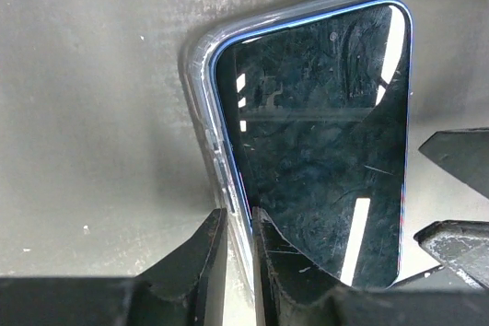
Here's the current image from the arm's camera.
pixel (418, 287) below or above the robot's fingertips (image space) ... below
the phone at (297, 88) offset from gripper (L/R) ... 2.0 centimeters to the right
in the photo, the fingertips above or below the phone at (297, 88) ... below
